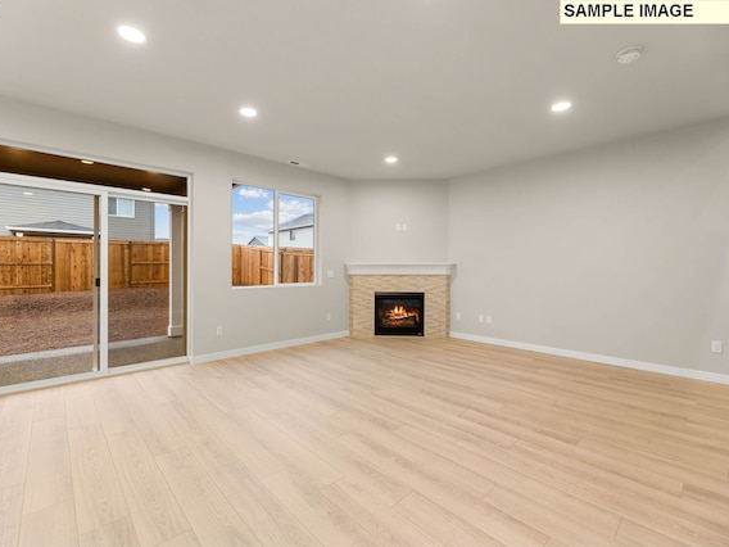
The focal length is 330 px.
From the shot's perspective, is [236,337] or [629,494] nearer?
[629,494]

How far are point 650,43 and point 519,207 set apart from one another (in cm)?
286

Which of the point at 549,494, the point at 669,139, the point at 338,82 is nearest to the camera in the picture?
the point at 549,494

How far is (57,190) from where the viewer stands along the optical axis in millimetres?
3276

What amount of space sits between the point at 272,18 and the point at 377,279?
4269 millimetres

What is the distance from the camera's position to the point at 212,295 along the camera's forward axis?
425 centimetres

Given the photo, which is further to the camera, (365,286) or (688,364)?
(365,286)

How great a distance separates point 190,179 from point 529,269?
4.84 m

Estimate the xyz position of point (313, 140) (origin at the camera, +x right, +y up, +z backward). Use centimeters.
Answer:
(-64, 164, -407)

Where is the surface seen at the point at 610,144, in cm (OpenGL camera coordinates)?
(306, 161, -430)

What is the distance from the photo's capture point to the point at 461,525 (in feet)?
5.14

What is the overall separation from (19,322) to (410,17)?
14.7 feet

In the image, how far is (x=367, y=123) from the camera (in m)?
3.62

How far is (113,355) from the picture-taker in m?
3.69

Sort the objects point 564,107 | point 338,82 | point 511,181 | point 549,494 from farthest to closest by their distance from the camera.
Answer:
point 511,181
point 564,107
point 338,82
point 549,494

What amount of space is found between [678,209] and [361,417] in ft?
13.7

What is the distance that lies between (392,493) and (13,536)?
1.75 metres

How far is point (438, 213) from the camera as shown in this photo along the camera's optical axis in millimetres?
6007

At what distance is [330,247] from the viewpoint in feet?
18.7

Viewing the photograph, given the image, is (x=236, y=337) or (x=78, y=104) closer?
(x=78, y=104)

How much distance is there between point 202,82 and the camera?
2744mm

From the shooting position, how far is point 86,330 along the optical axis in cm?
355

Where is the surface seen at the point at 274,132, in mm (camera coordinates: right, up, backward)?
(-1058, 1628, -3806)
